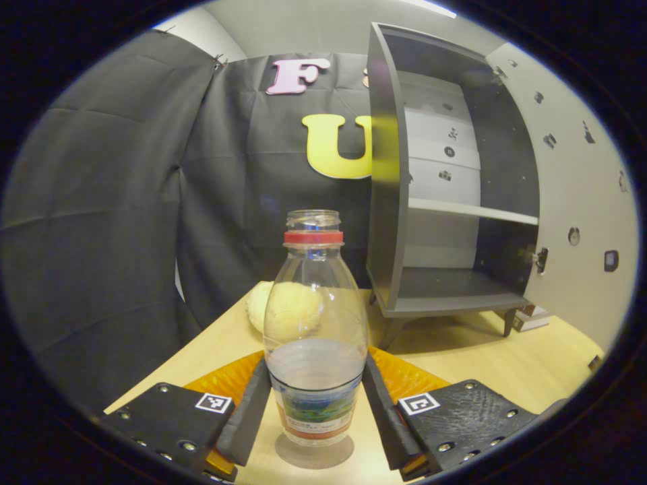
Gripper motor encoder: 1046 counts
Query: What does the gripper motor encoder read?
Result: 1046 counts
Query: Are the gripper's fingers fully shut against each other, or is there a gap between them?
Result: There's a gap between them
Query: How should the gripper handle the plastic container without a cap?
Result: Gently, keeping it upright
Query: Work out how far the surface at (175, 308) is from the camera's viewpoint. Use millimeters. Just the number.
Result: 697
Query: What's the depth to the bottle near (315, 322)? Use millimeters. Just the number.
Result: 91
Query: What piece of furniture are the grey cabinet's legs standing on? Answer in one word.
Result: Table
